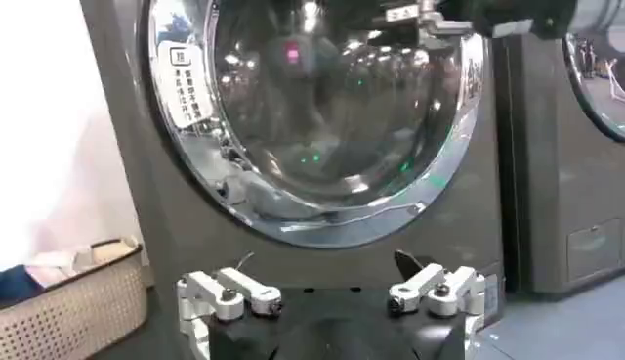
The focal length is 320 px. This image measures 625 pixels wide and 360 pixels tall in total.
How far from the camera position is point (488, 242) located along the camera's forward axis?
0.671m

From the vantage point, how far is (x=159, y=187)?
1.448ft

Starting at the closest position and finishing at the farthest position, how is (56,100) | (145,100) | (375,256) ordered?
1. (145,100)
2. (375,256)
3. (56,100)

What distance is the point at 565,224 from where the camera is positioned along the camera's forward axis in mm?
709

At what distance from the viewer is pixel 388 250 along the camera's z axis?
0.586 meters

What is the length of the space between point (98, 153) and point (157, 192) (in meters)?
0.753

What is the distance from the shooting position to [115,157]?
104.9 cm

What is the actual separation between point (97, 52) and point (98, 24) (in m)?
0.033

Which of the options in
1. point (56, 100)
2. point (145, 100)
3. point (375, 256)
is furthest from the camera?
point (56, 100)

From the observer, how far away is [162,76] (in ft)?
1.301

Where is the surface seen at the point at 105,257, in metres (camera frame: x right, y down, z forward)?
(-0.610, 0.216, 0.941)

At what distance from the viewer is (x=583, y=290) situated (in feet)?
2.481

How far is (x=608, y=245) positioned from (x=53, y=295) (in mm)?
1279

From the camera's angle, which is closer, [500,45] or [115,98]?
[115,98]

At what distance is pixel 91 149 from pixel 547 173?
125.1 cm

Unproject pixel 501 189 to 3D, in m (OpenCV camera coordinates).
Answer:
(0.432, 0.012, 0.737)

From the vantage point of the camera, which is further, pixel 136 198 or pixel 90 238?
pixel 90 238

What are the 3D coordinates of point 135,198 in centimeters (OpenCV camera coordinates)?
(-25.2, 2.0, 45.4)

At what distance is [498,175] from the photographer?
0.682 m

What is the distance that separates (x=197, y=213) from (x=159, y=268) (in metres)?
0.104

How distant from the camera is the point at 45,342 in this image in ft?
2.297

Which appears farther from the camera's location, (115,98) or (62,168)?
(62,168)

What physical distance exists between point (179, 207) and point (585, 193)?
84.1 centimetres
